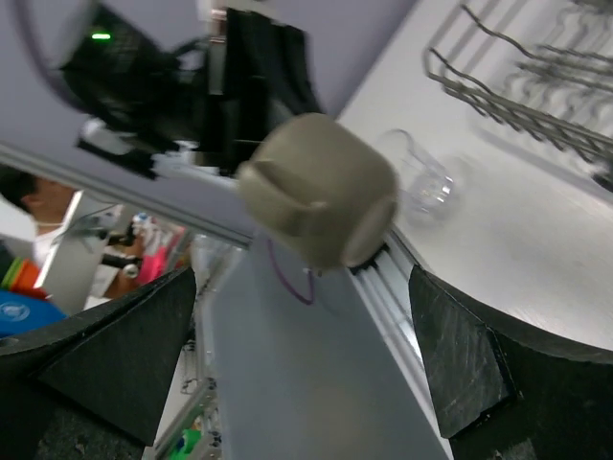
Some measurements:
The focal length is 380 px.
Tell me the distance between the surface at <322, 123> and the surface at <148, 233>. (in centimetres) Just the number. -> 161.1
Determine whether the surface at <401, 126> is positioned farther from the camera than the surface at <148, 233>. -> no
Need to know if the surface at <102, 246> is further from the camera than the surface at <322, 123>. -> yes
Which one is farther, camera-wise: the surface at <395, 277> or the surface at <351, 237>? -> surface at <395, 277>
Estimate the real-world distance between the surface at <102, 246> and the surface at <395, 277>. (in centimetres) Just the number. -> 82.8
If I'm looking through this camera, how far away is the surface at <117, 270>? (in centimetres) Just the number. -> 144.1
